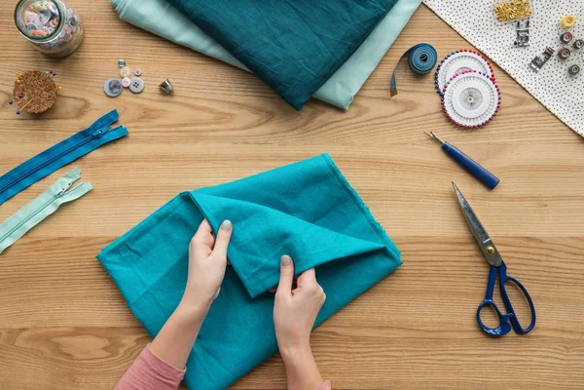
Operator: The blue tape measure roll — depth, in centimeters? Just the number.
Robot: 104.1
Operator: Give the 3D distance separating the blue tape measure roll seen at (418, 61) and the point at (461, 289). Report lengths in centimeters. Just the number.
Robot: 34.0
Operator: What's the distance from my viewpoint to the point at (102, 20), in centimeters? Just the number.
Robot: 105.4
